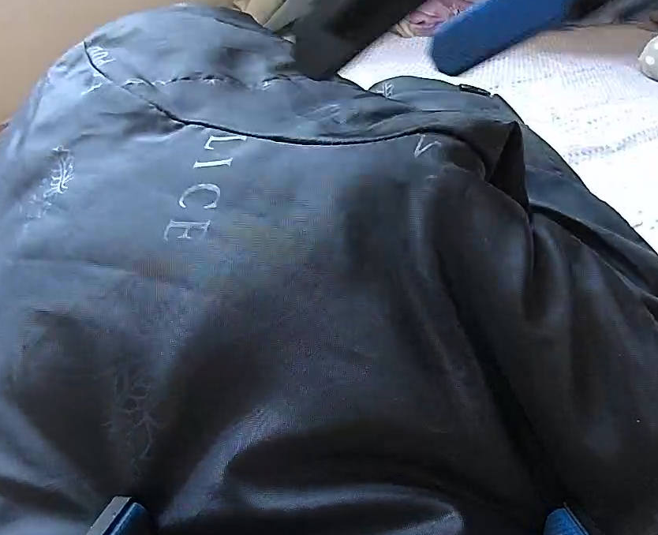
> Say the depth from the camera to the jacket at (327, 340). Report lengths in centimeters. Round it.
Roughly 9 cm.
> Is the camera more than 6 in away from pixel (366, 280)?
no
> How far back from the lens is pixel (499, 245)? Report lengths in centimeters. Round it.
Its depth is about 9 cm.
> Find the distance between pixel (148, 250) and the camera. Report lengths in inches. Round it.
It's 4 in away.
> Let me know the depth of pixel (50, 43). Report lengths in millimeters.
Approximately 685 mm.
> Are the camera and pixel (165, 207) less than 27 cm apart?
yes
